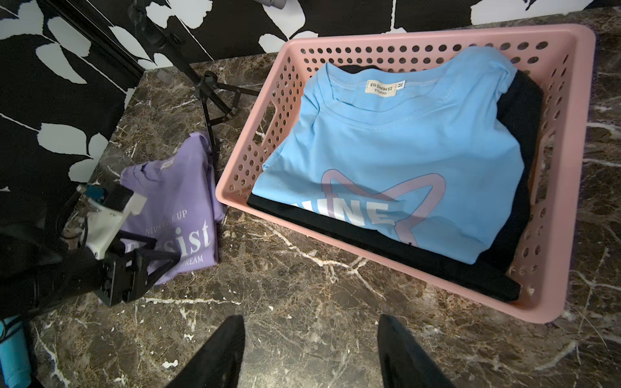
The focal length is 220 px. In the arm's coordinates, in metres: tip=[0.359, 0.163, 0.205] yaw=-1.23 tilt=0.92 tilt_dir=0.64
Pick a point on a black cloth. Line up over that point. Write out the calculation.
Black cloth: at (482, 276)
Spot straight below the gripper: (365, 307)
Gap right in the picture ≈ 0.102 m
Gap up in the picture ≈ 0.025 m
Picture right, in the arm's axes = (cos(yaw), sin(yaw)) = (cos(-1.23), sin(-1.23)) = (0.334, -0.942)
Picture up, in the arm's axes = (-sin(yaw), cos(yaw)) = (0.942, 0.334)
Move = gap right × picture right + gap up × picture up = 0.102 × (0.334, -0.942) + 0.025 × (0.942, 0.334) = (0.058, -0.088) m
New position = tip + move = (0.359, 0.163) + (0.058, -0.088) = (0.417, 0.075) m
Length of the move = √(0.058² + (-0.088)²) = 0.105 m
Lined up before the move (within 0.02 m)? 0.105 ≥ 0.02, so no
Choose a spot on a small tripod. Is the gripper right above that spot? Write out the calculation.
Small tripod: at (165, 45)
Spot straight below the gripper: (365, 307)
Gap right in the picture ≈ -0.218 m
Gap up in the picture ≈ 0.306 m
Picture right, in the arm's axes = (cos(yaw), sin(yaw)) = (cos(-1.23), sin(-1.23)) = (0.334, -0.942)
Picture up, in the arm's axes = (-sin(yaw), cos(yaw)) = (0.942, 0.334)
Move = gap right × picture right + gap up × picture up = -0.218 × (0.334, -0.942) + 0.306 × (0.942, 0.334) = (0.215, 0.308) m
New position = tip + move = (0.359, 0.163) + (0.215, 0.308) = (0.574, 0.471) m
Length of the move = √(0.215² + 0.308²) = 0.376 m
Lined up (within 0.02 m)? 0.376 ≥ 0.02, so no
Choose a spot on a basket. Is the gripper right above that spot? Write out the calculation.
Basket: at (550, 51)
Spot straight below the gripper: (365, 307)
Gap right in the picture ≈ 0.209 m
Gap up in the picture ≈ 0.221 m
Picture right, in the arm's axes = (cos(yaw), sin(yaw)) = (cos(-1.23), sin(-1.23)) = (0.334, -0.942)
Picture up, in the arm's axes = (-sin(yaw), cos(yaw)) = (0.942, 0.334)
Move = gap right × picture right + gap up × picture up = 0.209 × (0.334, -0.942) + 0.221 × (0.942, 0.334) = (0.278, -0.123) m
New position = tip + move = (0.359, 0.163) + (0.278, -0.123) = (0.637, 0.040) m
Length of the move = √(0.278² + (-0.123)²) = 0.304 m
Lined up (within 0.02 m)? 0.304 ≥ 0.02, so no
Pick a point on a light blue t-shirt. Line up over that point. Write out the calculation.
Light blue t-shirt: at (408, 165)
Spot straight below the gripper: (365, 307)
Gap right in the picture ≈ 0.067 m
Gap up in the picture ≈ 0.138 m
Picture right, in the arm's axes = (cos(yaw), sin(yaw)) = (cos(-1.23), sin(-1.23)) = (0.334, -0.942)
Picture up, in the arm's axes = (-sin(yaw), cos(yaw)) = (0.942, 0.334)
Move = gap right × picture right + gap up × picture up = 0.067 × (0.334, -0.942) + 0.138 × (0.942, 0.334) = (0.152, -0.017) m
New position = tip + move = (0.359, 0.163) + (0.152, -0.017) = (0.511, 0.146) m
Length of the move = √(0.152² + (-0.017)²) = 0.153 m
Lined up before the move (within 0.02 m)? 0.153 ≥ 0.02, so no
